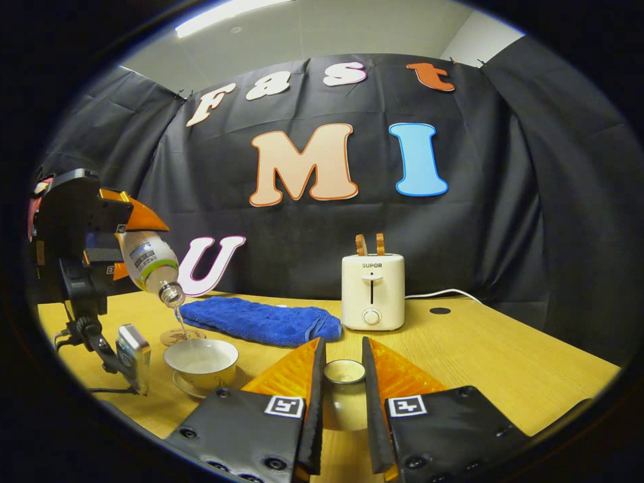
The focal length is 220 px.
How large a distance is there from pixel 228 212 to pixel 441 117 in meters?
0.974

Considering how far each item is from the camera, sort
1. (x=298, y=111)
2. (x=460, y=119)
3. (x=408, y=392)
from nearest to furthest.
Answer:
(x=408, y=392)
(x=460, y=119)
(x=298, y=111)

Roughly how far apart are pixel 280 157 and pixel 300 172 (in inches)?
4.18

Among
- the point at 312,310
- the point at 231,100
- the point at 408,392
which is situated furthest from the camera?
the point at 231,100

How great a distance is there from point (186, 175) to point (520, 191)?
1510 mm

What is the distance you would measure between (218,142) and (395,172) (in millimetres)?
833

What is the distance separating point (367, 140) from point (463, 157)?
0.358 m

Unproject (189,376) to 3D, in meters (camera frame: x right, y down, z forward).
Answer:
(-0.142, 0.151, 0.146)

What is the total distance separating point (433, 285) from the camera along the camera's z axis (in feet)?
2.102

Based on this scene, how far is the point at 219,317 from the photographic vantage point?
1.335 feet

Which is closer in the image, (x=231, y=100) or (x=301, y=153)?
(x=301, y=153)

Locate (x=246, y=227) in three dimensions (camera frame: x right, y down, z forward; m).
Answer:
(-0.307, -0.067, 0.829)

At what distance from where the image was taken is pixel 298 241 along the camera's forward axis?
0.771 meters

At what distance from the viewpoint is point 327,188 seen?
720 millimetres

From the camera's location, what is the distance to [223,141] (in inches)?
33.39

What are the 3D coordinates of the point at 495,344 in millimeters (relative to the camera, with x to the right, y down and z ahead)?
(294, 204, 239)

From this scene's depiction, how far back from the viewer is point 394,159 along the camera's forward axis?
26.13 inches

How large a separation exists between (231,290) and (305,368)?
2.829 ft

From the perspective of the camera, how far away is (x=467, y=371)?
18.9cm

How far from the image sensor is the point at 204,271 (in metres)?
0.854

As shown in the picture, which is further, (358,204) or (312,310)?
(358,204)

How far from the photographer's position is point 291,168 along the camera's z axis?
0.735m

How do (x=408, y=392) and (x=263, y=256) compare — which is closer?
(x=408, y=392)
